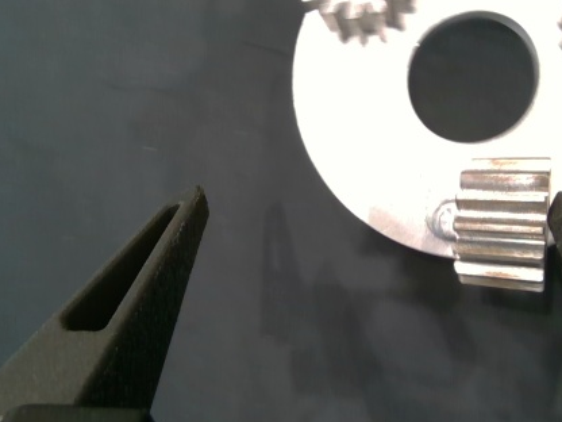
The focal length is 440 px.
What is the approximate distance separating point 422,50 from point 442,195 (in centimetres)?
5.8

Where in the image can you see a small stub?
(445,219)

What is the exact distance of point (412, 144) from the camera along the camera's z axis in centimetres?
16.7

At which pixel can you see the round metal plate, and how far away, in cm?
(341, 138), 17.5 cm

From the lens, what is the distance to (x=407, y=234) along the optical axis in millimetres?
168

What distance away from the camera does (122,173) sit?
208 millimetres

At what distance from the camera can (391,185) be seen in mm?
170

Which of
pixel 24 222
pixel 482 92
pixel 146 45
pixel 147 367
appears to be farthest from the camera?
pixel 24 222

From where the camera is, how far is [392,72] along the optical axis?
0.169 m

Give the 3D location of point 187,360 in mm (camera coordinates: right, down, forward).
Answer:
(-41, 67, 203)

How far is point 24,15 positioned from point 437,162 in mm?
200

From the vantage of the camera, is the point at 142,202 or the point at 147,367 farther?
the point at 142,202

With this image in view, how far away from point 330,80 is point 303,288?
87 mm

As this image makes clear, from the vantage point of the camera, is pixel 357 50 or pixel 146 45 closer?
pixel 357 50

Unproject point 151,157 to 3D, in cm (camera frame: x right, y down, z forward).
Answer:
(-5.6, -2.4, 20.4)

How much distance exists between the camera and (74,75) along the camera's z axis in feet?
0.702

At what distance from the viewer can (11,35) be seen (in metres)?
0.223

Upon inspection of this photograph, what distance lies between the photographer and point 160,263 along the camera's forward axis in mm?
97
